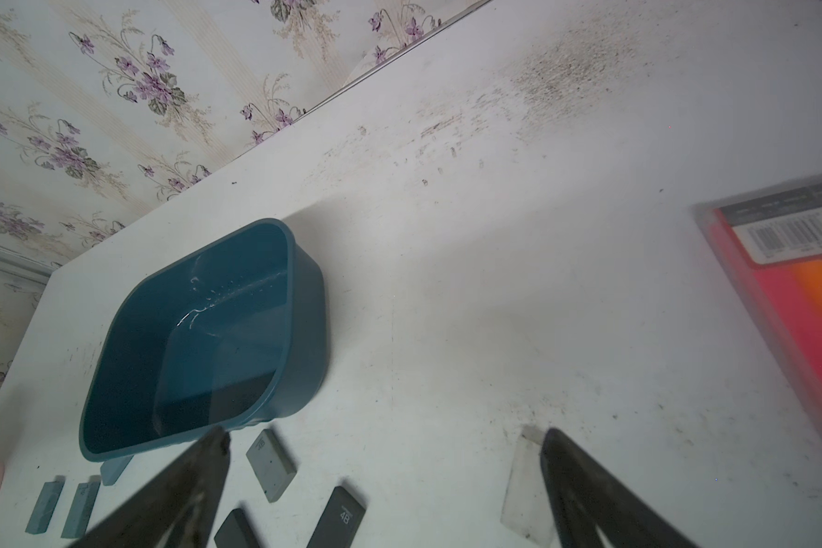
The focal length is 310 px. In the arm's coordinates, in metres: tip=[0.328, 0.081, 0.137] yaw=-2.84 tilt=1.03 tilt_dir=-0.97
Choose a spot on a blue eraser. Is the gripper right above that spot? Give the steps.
Blue eraser: pixel (114, 475)
Where the gripper would land: (473, 449)
Offset right in the picture: about -0.375 m
Offset up in the picture: about -0.027 m
Picture right, in the arm's axes = (cos(yaw), sin(yaw)) = (cos(-2.84), sin(-2.84)) = (-0.955, -0.297)
Picture up, in the arm's axes = (-sin(yaw), cos(yaw)) = (0.297, -0.955)
Move = offset right * picture right + offset up * picture up = -0.375 * (-0.955, -0.297) + (-0.027) * (0.297, -0.955) = (0.350, 0.137) m
Goal = tip + move = (0.328, 0.081) + (0.350, 0.137) = (0.678, 0.218) m
Length of the move = sqrt(0.350^2 + 0.137^2) = 0.376 m
Lined up (within 0.02 m)? 0.376 >= 0.02, so no
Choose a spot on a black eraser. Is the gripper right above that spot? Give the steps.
Black eraser: pixel (343, 514)
Where the gripper would land: (473, 449)
Offset right in the picture: about -0.089 m
Offset up in the picture: about -0.037 m
Picture right, in the arm's axes = (cos(yaw), sin(yaw)) = (cos(-2.84), sin(-2.84)) = (-0.955, -0.297)
Picture up, in the arm's axes = (-sin(yaw), cos(yaw)) = (0.297, -0.955)
Move = offset right * picture right + offset up * picture up = -0.089 * (-0.955, -0.297) + (-0.037) * (0.297, -0.955) = (0.074, 0.062) m
Goal = tip + move = (0.328, 0.081) + (0.074, 0.062) = (0.402, 0.143) m
Length of the move = sqrt(0.074^2 + 0.062^2) = 0.097 m
Lined up (within 0.02 m)? 0.097 >= 0.02, so no
